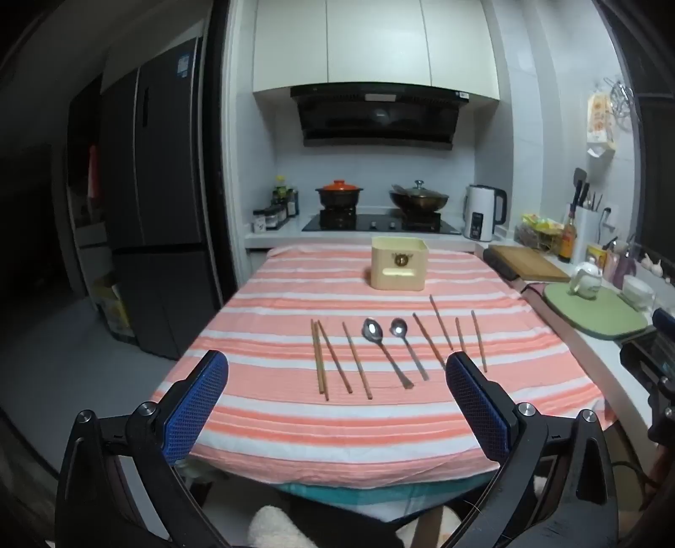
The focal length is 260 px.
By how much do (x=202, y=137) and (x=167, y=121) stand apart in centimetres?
26.6

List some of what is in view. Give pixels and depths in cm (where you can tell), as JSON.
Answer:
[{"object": "counter", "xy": [573, 355]}, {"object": "larger spoon", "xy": [376, 338], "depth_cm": 53.0}, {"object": "cream holder box", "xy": [399, 270], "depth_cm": 72.2}, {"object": "smaller spoon", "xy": [407, 342], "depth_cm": 52.2}]

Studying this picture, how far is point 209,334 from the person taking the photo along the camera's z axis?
21.72 inches

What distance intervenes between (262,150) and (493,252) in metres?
1.233

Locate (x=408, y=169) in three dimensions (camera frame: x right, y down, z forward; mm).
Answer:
(449, -675, 1468)

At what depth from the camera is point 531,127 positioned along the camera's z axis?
833 millimetres

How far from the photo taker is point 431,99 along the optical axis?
3.364 ft

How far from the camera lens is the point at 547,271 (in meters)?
0.650

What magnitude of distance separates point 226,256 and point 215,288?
196 mm

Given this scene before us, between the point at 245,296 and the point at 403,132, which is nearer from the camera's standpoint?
the point at 245,296

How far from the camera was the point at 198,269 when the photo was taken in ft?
3.736

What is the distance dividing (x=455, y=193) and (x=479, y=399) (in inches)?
66.54

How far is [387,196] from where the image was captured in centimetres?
155.2

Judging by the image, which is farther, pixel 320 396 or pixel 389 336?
pixel 389 336

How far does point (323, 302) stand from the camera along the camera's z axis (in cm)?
68.6

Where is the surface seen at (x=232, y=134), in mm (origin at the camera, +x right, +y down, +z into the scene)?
(-429, -603, 909)

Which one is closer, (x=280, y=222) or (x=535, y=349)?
(x=535, y=349)

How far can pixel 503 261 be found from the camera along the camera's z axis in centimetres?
77.3
